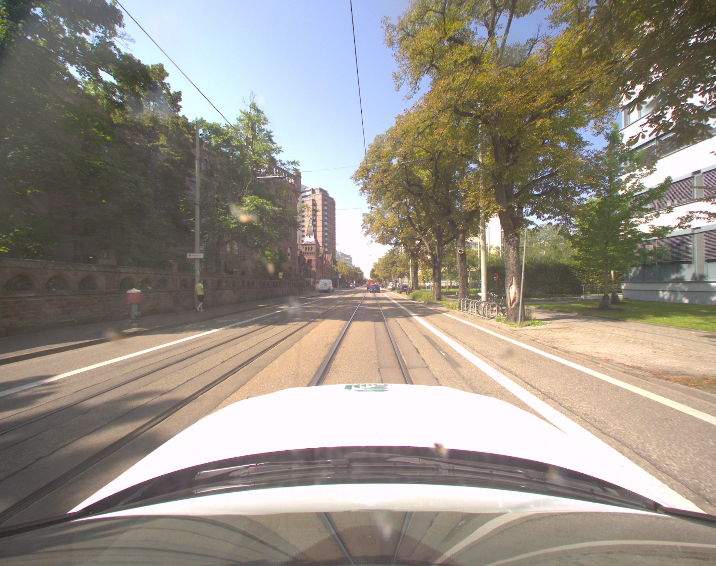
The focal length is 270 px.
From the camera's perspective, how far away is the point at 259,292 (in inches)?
997

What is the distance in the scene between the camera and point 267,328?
944 cm

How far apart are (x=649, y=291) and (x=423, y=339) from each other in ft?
63.1

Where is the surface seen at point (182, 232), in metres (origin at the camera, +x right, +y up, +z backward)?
(-14.70, 4.21, -22.89)

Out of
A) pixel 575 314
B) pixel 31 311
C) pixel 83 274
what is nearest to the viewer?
pixel 31 311

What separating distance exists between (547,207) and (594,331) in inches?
199

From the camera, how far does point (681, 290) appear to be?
15.0 meters

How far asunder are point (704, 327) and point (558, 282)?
17461mm

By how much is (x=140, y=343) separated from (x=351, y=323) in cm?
643

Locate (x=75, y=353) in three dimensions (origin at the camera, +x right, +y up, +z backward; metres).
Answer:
(-6.78, -1.66, -6.62)

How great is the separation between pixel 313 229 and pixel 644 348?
2813 inches

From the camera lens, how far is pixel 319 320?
11416 millimetres

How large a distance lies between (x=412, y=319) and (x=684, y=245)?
16.6m

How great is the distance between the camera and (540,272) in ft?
78.4

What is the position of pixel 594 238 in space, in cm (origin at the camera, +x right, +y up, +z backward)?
(1182, 217, -1324)

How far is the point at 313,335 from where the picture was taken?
318 inches

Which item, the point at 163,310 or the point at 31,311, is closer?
the point at 31,311

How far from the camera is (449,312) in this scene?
47.0ft

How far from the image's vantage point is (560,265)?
76.5 ft

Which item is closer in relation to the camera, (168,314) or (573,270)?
(168,314)

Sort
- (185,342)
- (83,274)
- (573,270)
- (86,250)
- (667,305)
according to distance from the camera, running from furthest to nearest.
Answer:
1. (86,250)
2. (573,270)
3. (667,305)
4. (83,274)
5. (185,342)

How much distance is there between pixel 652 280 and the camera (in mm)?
16614

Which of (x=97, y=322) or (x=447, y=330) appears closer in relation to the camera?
(x=447, y=330)
